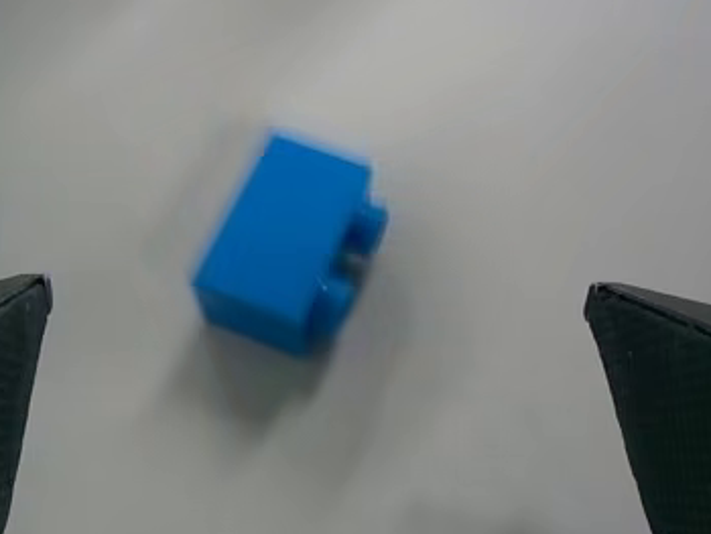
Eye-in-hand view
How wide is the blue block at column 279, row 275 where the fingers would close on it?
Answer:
2.7 centimetres
